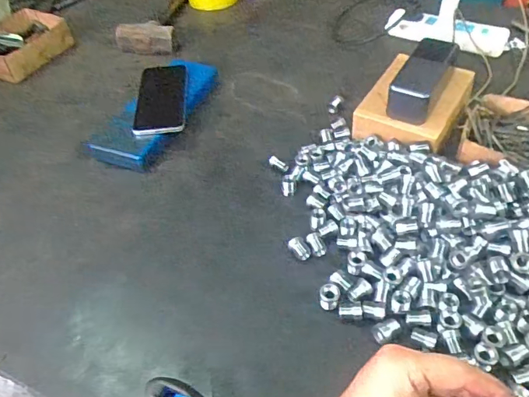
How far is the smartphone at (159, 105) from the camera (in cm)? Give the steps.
Edges: (159, 66), (159, 134)
Physical size across the view ≈ 10.8 cm
Apparent size = 134 - 66 = 68 px
Focal length ≈ 460 px
Depth = focal length · physical size / apparent size = 460 · 10.8 / 68 = 73.1 cm
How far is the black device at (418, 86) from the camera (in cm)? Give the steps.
Edges: (443, 41), (397, 120)
Physical size across the view ≈ 12.4 cm
Apparent size = √((443 - 397)² + (120 - 41)²) = 91 px
Depth = focal length · physical size / apparent size = 460 · 12.4 / 91 = 62.7 cm
